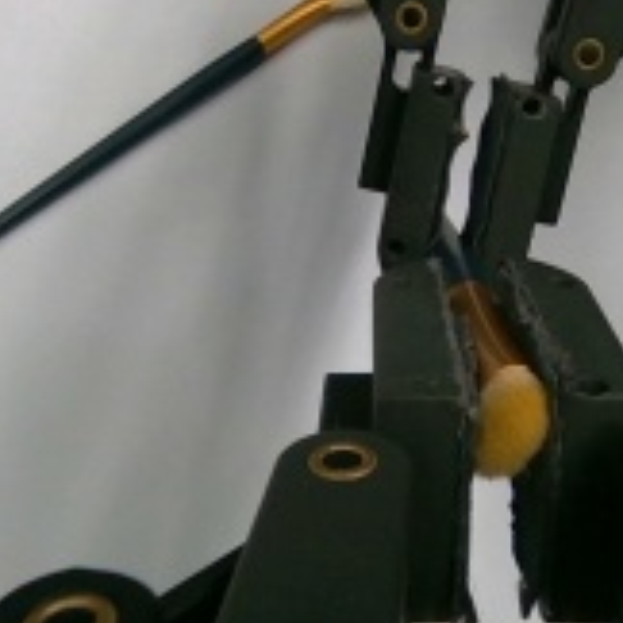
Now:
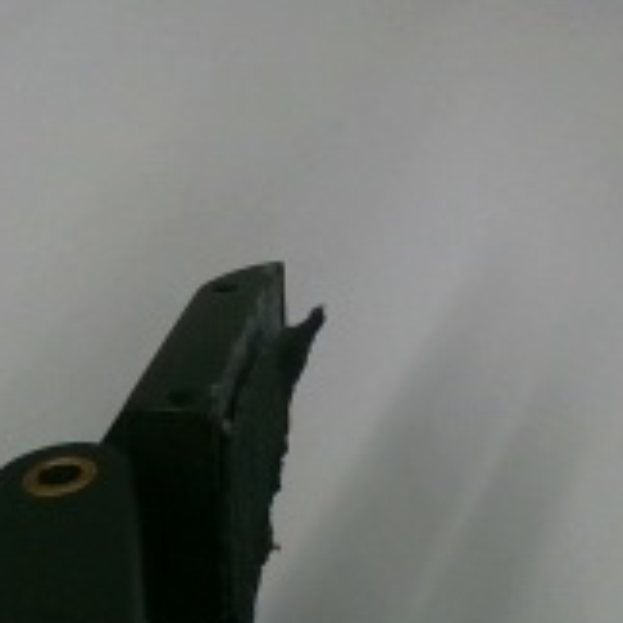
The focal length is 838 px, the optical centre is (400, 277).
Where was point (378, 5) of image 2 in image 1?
[68, 337]
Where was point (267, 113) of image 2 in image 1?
out of view
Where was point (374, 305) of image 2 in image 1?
out of view
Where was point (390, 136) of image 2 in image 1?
[115, 491]
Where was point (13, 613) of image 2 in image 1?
on the gripper
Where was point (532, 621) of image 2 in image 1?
out of view
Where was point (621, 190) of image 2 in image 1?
hidden
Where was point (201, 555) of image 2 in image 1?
on the gripper
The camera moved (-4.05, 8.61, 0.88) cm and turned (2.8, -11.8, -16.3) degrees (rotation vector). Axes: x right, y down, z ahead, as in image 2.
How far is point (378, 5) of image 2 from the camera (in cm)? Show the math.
In image 1: (68, 337)
Lens distortion: small
With the camera's turn undone = (68, 337) rotated by (-2.8, 11.8, 16.3) degrees = (244, 306)
Disparity in y = 306 - 5 = 301 px
Pixels from centre = 306 - 277 = 29 px
Depth = (focal length × move down - pixels from centre × move ahead) / disparity = (838 × 8.61 - 29 × 0.88) / 301 = (7215.18 - 25.52) / 301 = 7189.66 / 301 = 23.9 cm
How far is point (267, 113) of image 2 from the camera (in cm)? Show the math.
In image 1: out of view, so can't triangulate
Depth ≈ 21.8 cm
